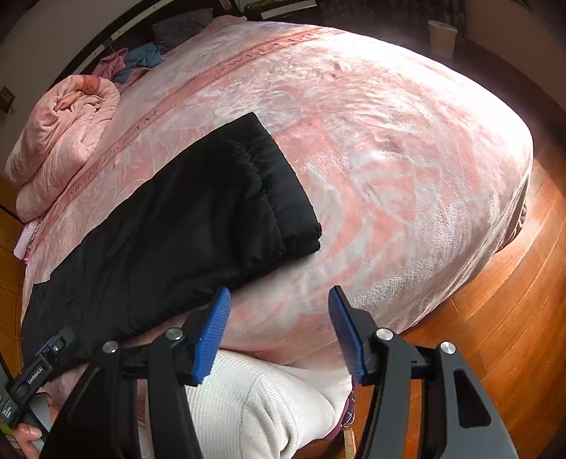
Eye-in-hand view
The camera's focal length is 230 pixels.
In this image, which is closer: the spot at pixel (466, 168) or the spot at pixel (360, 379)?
the spot at pixel (360, 379)
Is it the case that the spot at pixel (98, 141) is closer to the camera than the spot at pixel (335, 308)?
no
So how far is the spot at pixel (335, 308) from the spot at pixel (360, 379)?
0.044 meters
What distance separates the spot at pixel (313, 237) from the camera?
0.154 meters
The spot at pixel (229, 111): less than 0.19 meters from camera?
no
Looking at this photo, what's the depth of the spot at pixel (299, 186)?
0.171 meters
